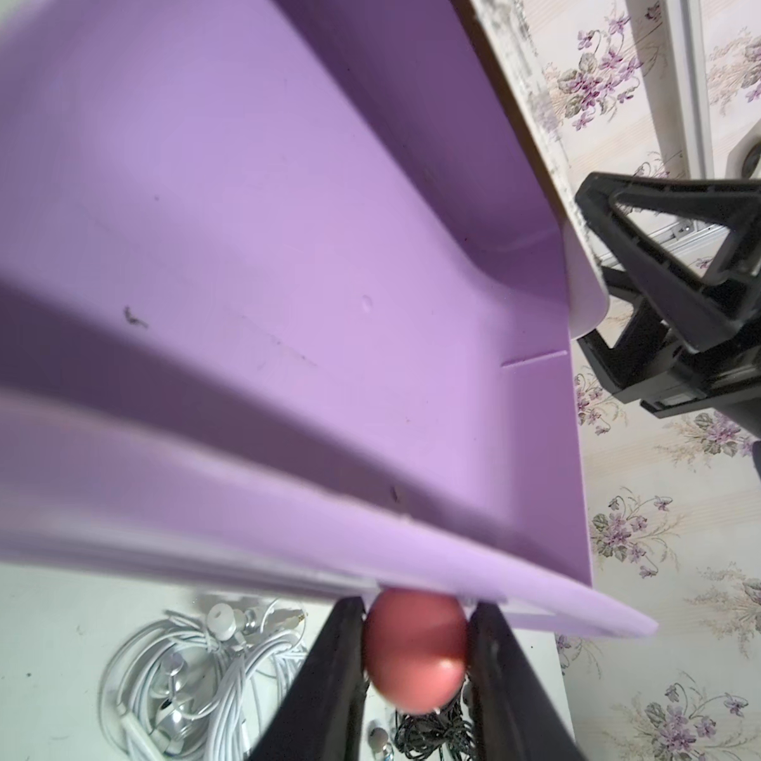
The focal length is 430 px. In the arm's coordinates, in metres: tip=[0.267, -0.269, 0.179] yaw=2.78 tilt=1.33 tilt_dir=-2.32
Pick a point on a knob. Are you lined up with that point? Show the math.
Knob: pixel (412, 657)
Going straight down, the gripper lands at: (418, 616)
Error right in the image ~ -0.007 m
Error up in the image ~ -0.008 m
Image right, in the arm's axes = (cos(yaw), sin(yaw)) = (cos(2.78), sin(2.78)) = (-0.935, 0.354)
Image up, in the arm's axes = (-sin(yaw), cos(yaw)) = (-0.354, -0.935)
Move = error right * image right + error up * image up = -0.007 * (-0.935, 0.354) + (-0.008) * (-0.354, -0.935) = (0.009, 0.005) m
Goal = tip + move = (0.267, -0.269) + (0.009, 0.005) = (0.276, -0.264) m
Distance to move = sqrt(0.009**2 + 0.005**2) = 0.010 m
Lined up (within 0.02 m)? 0.010 < 0.02, so yes
